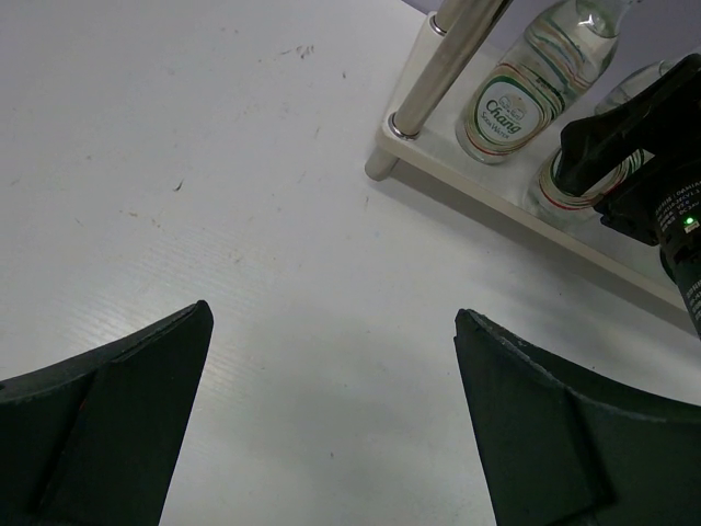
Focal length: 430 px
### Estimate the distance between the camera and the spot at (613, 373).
Its depth is about 42.2 centimeters.

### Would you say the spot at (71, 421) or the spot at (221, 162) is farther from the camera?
The more distant is the spot at (221, 162).

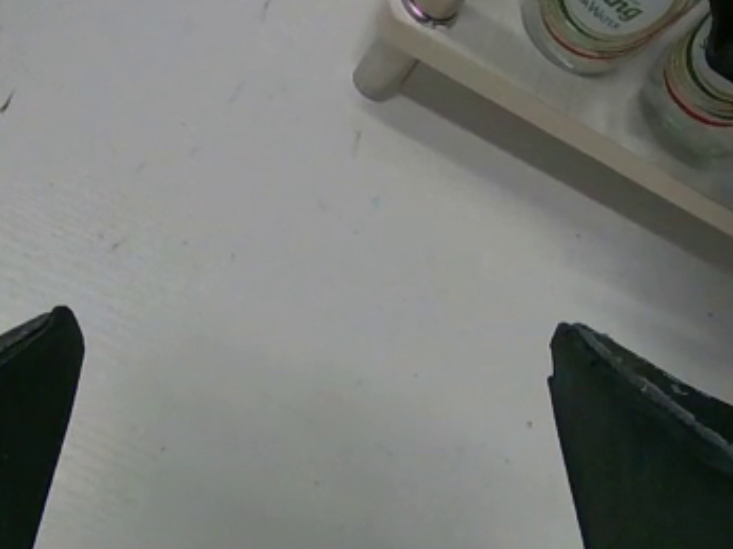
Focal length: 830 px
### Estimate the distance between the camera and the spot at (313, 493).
Its depth is about 34.0 centimeters.

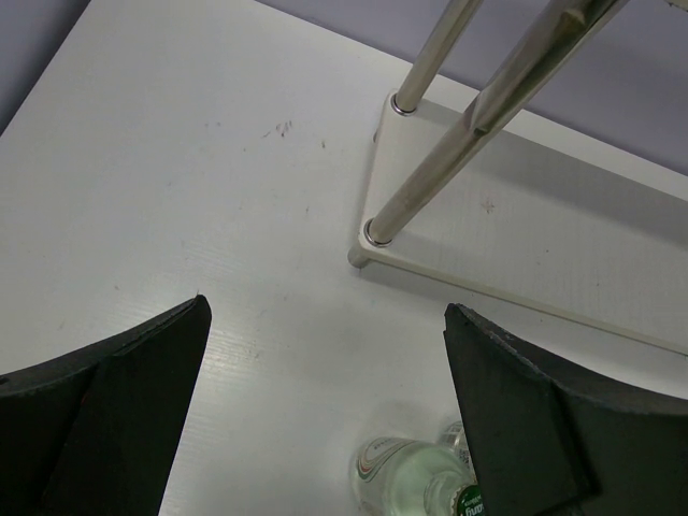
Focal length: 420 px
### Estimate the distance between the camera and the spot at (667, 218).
Its depth is about 51.0 centimeters.

